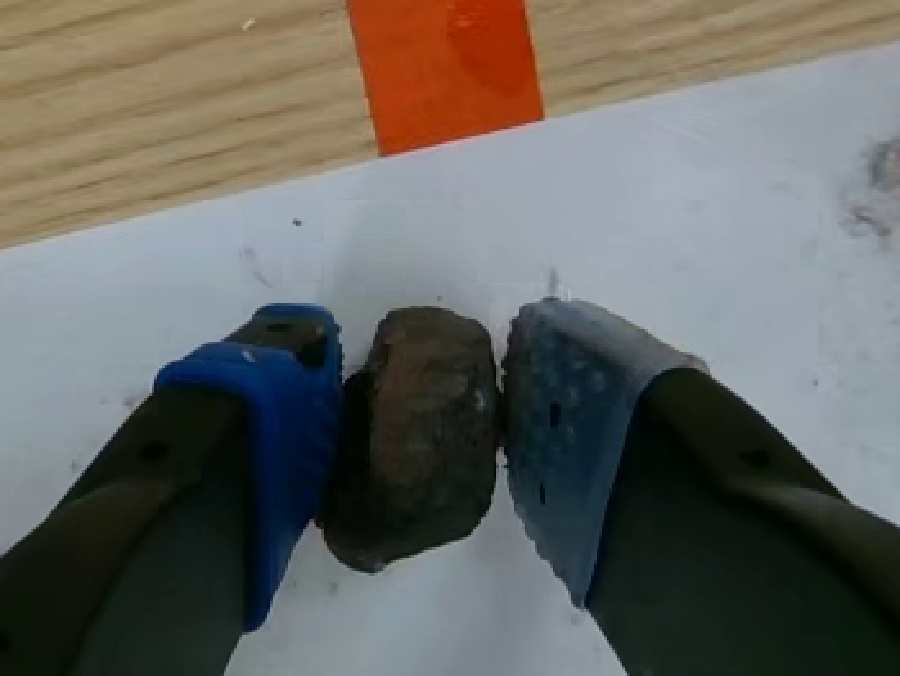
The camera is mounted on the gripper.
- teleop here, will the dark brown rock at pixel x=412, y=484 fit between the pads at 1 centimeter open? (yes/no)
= no
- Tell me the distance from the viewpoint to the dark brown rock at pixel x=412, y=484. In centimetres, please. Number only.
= 13.1
